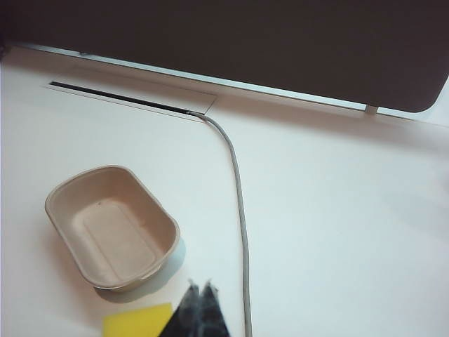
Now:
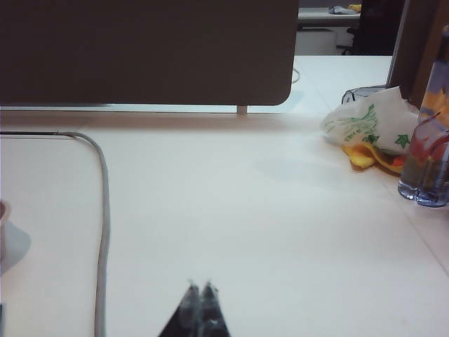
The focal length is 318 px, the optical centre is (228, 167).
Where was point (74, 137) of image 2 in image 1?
[206, 121]
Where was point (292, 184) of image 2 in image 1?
[423, 233]
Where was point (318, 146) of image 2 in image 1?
out of view
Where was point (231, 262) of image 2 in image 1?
[359, 319]
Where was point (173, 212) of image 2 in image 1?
[303, 242]
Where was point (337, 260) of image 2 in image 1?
out of view
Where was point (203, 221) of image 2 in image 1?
[332, 261]
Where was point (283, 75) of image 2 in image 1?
[433, 85]
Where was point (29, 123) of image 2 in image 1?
[162, 92]
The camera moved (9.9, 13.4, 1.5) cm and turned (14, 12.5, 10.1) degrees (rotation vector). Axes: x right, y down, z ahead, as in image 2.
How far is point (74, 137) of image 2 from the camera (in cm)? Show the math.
Match in image 1: (206, 121)
Lens distortion: small
Without the rotation = (206, 121) rotated by (-14, -12.5, -10.1) degrees = (133, 210)
Shift in y = 210 − 137 = 73 px
Pixels from centre = 210 − 167 = 43 px
Depth = (focal length × move down − pixels from centre × move ahead) ÷ shift = (318 × 13.4 − 43 × 1.5) ÷ 73 = (4261.2 − 64.5) ÷ 73 = 4196.7 ÷ 73 = 57.5 cm
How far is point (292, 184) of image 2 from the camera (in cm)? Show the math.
Match in image 1: (423, 233)
Lens distortion: small
Without the rotation = (423, 233) rotated by (-14, -12.5, -10.1) degrees = (361, 279)
Shift in y = 279 − 184 = 95 px
Pixels from centre = 279 − 167 = 112 px
Depth = (focal length × move down − pixels from centre × move ahead) ÷ shift = (318 × 13.4 − 112 × 1.5) ÷ 95 = (4261.2 − 168) ÷ 95 = 4093.2 ÷ 95 = 43.1 cm
